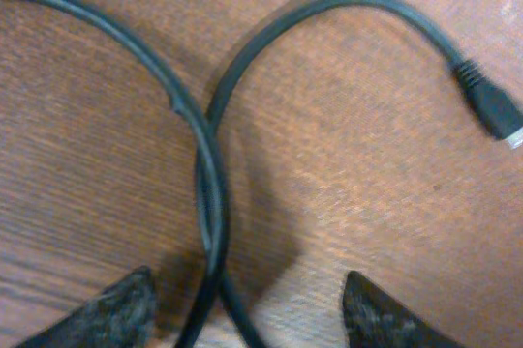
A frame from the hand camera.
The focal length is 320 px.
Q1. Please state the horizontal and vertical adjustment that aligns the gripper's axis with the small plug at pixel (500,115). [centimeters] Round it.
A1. 12 cm right and 3 cm up.

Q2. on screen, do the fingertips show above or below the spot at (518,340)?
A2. Above.

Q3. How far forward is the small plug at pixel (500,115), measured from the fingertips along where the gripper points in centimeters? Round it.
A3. Approx. 7 cm.

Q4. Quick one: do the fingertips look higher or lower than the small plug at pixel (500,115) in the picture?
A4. Lower.

